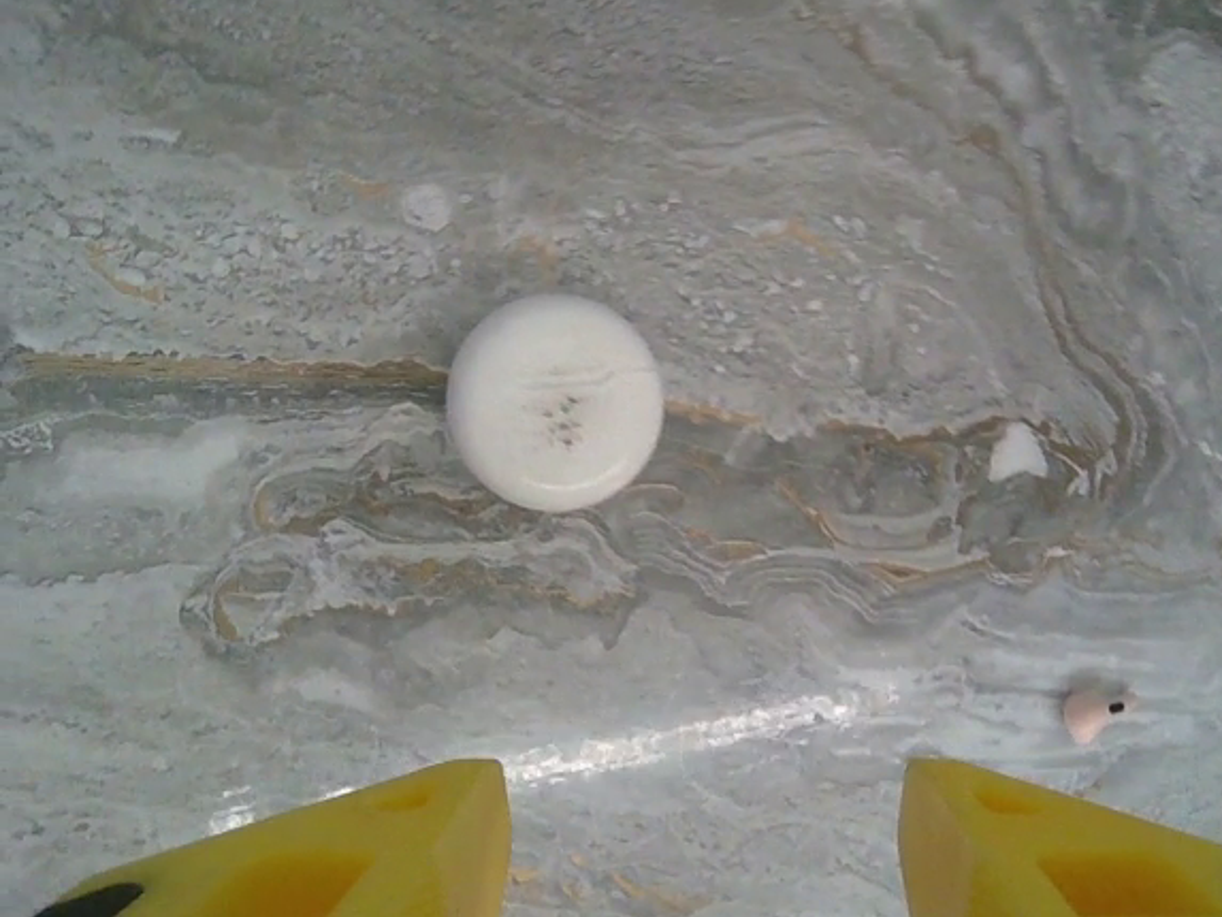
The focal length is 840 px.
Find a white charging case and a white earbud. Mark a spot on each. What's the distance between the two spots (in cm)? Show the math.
White charging case: pixel (557, 401), depth ≈ 18.4 cm
White earbud: pixel (1090, 717), depth ≈ 27.0 cm
Gap in the image plane ≈ 18.4 cm
Depth gap = 27.0 − 18.4 = 8.6 cm
Total distance = √(gap in the image plane² + depth gap²) = √(18.4² + 8.6²) = 20.3 cm
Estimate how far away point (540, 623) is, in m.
0.215
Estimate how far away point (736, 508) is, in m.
0.226
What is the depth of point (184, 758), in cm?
19.3
